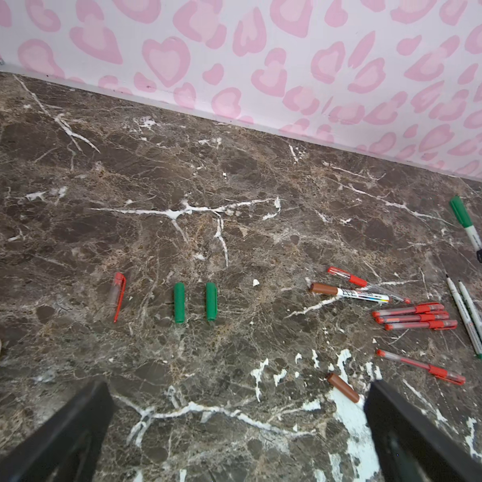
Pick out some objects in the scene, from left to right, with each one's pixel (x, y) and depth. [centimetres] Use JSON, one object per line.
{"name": "red pen", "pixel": [119, 282], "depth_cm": 30.3}
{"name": "green marker cap", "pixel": [179, 288], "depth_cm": 31.7}
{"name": "green marker cap", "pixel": [211, 291], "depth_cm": 33.0}
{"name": "brown marker cap", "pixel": [315, 287], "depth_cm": 38.2}
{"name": "brown marker", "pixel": [317, 288], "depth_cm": 38.3}
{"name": "brown marker", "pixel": [332, 378], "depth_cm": 32.9}
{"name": "red pen cap", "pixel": [438, 324], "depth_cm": 42.8}
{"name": "red pen", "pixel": [440, 372], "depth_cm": 39.0}
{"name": "red pen cap", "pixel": [440, 373], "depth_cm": 39.0}
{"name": "red pen", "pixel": [444, 324], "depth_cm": 43.4}

